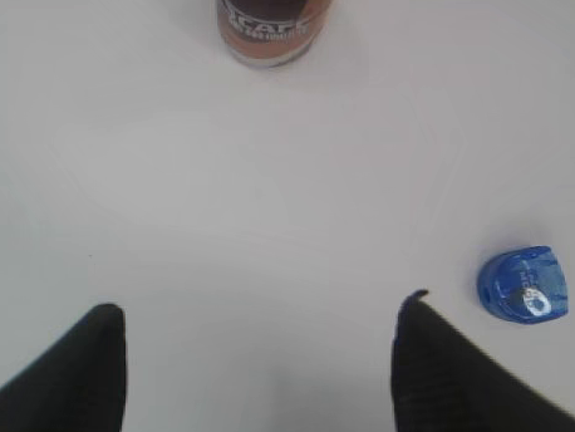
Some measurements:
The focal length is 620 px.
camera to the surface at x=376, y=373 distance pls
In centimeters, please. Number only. 32.9
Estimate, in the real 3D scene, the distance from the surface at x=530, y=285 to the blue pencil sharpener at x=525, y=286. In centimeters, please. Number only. 0.3
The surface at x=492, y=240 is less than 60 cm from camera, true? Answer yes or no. yes
